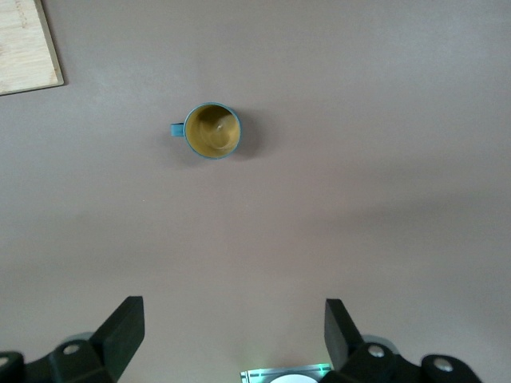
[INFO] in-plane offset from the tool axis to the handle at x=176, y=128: left by 0.11 metres and up by 0.12 metres
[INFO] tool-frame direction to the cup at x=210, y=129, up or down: up
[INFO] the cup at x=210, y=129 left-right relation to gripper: left
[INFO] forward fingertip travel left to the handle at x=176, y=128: 0.31 metres
